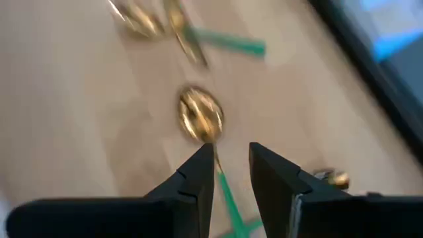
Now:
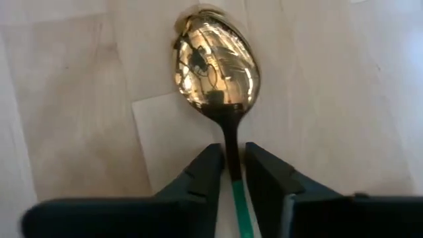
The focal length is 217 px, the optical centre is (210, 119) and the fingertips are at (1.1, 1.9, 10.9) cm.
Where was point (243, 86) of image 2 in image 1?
[215, 120]
